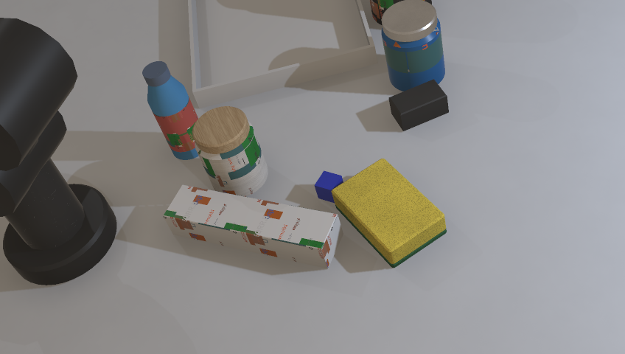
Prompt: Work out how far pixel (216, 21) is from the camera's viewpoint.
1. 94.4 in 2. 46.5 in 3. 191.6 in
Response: 2.

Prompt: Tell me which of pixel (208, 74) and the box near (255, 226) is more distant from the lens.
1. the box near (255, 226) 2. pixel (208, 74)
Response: 2.

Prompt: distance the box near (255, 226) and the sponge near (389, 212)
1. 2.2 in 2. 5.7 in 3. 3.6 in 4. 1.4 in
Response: 2.

